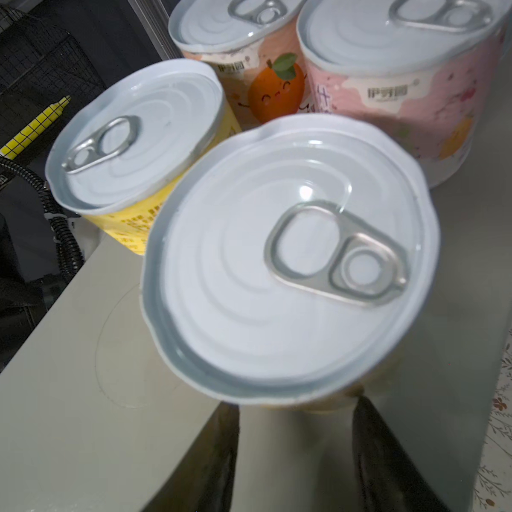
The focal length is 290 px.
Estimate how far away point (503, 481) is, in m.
0.340
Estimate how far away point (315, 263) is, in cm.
7.8
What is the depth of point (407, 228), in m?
0.074
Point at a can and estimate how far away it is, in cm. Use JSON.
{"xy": [124, 152], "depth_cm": 10.9}
